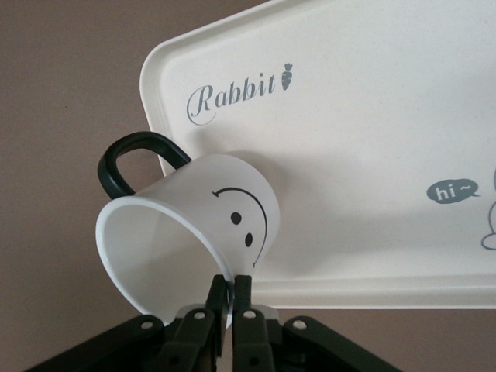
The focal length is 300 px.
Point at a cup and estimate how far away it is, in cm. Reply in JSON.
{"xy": [204, 222], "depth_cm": 14.2}
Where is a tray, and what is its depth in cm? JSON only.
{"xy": [359, 104], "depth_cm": 19.3}
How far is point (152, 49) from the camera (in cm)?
23.0
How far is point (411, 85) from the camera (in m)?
0.181
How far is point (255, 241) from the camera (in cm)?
17.5
